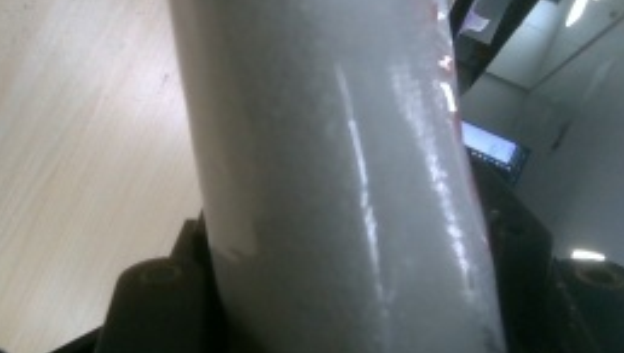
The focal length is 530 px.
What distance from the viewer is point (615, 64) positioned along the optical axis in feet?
12.94

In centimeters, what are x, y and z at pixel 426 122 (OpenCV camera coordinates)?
(1.5, -0.7, 6.8)

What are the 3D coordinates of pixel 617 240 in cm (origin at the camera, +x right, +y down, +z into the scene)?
(201.0, 41.9, 351.3)

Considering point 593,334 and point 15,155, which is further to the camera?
point 15,155

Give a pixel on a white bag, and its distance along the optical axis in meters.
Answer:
(332, 134), 0.065 meters

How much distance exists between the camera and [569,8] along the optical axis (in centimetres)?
405.4

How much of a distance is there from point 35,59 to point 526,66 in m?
4.35

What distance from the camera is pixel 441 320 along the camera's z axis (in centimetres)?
6.7

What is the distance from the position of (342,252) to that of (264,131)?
0.02 metres

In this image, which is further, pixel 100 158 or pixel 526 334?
pixel 100 158

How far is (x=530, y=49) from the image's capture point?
409.3 cm

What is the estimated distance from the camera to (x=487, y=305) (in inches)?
2.78

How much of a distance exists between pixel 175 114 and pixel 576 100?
4.28 meters

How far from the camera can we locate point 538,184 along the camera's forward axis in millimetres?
4158

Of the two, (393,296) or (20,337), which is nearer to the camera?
(393,296)

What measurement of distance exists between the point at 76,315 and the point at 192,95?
39.1 centimetres

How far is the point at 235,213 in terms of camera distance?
0.227ft

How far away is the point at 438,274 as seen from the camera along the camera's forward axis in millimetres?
67
